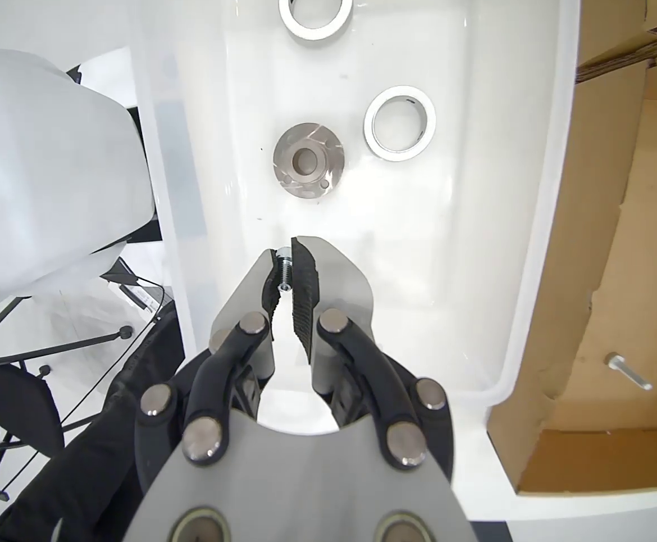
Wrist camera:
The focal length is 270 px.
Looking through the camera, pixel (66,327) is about 1.248m away.
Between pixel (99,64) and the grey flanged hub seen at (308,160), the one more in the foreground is the grey flanged hub seen at (308,160).
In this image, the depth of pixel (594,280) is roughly 0.162m.
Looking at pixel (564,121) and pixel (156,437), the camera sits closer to pixel (156,437).
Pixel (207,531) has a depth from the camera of 0.045m.
